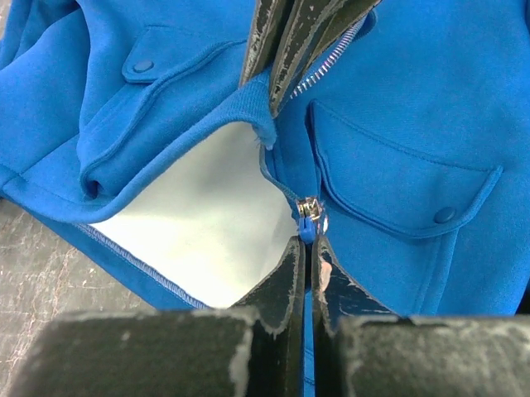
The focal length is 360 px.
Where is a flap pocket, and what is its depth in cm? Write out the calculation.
Pixel: (415, 193)
Edge pixels: (317, 154), (478, 210)
Span in pixels = √((478 − 317)² + (210 − 154)²) = 170 px
Real span ≈ 13.0 cm
Distance from the camera = focal length × real span / span in pixels = 360 × 13.0 / 170 = 27.5 cm
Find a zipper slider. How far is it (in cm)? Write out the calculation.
Pixel: (312, 214)
Edge pixels: (311, 197), (314, 239)
Span in pixels = √((314 − 311)² + (239 − 197)²) = 42 px
Real span ≈ 1.7 cm
Distance from the camera = focal length × real span / span in pixels = 360 × 1.7 / 42 = 14.6 cm
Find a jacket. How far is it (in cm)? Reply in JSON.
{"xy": [454, 138], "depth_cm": 28.3}
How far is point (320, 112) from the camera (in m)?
0.310
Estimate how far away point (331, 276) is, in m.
0.100
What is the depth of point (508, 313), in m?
0.214
